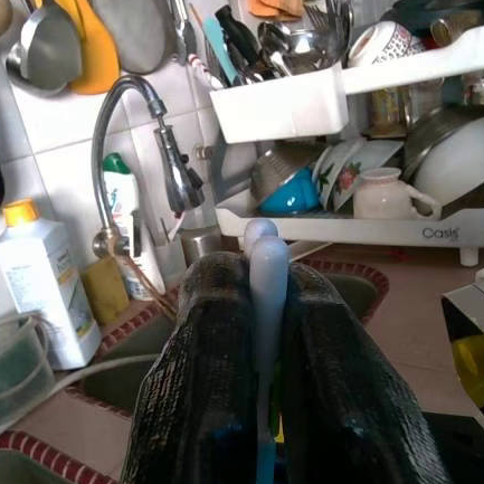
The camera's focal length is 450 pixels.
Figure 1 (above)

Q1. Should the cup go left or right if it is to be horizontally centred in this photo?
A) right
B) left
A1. B

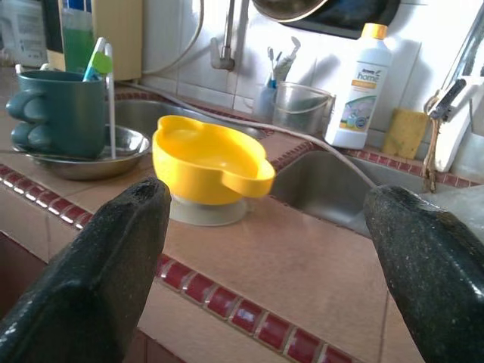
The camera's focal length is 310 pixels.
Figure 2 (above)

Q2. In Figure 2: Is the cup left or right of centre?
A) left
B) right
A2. A

